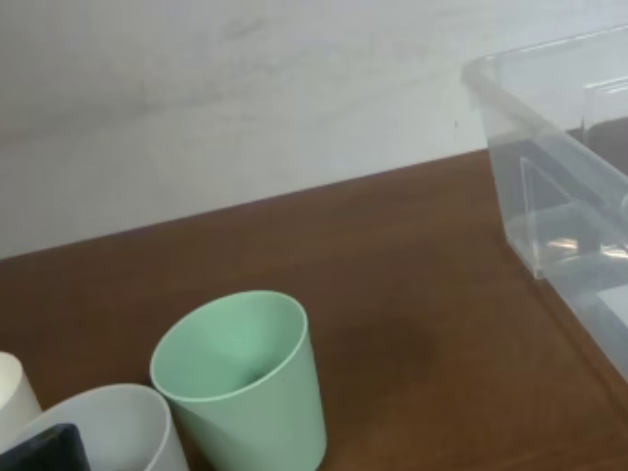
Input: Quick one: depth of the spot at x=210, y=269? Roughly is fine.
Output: approximately 537 millimetres
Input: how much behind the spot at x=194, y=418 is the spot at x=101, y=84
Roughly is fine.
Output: approximately 330 millimetres
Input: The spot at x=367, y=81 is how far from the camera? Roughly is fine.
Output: approximately 597 millimetres
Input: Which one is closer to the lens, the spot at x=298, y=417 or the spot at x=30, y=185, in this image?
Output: the spot at x=298, y=417
